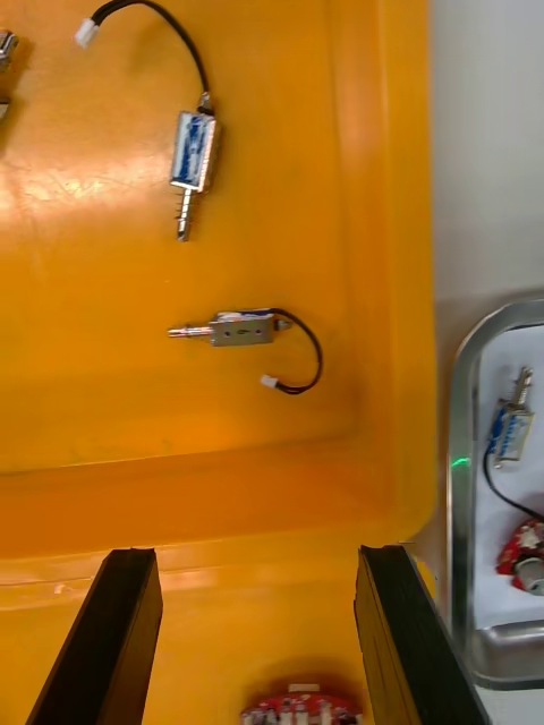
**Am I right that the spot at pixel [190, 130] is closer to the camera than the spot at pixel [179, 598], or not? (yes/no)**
Yes.

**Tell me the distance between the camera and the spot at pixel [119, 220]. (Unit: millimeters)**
212 mm.

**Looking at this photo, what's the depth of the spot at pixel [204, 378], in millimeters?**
239 mm.

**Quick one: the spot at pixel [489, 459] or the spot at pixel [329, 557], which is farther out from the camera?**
The spot at pixel [489, 459].

